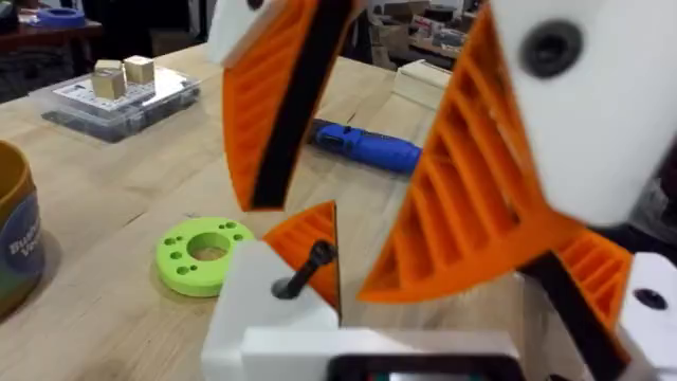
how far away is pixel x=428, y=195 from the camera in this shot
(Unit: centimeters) 10.2
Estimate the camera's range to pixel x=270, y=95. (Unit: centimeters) 12.7
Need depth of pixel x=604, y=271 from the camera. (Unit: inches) 4.5
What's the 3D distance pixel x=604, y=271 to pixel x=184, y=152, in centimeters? 49.1
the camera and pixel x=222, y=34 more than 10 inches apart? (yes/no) no
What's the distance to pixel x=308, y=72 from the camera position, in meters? 0.124
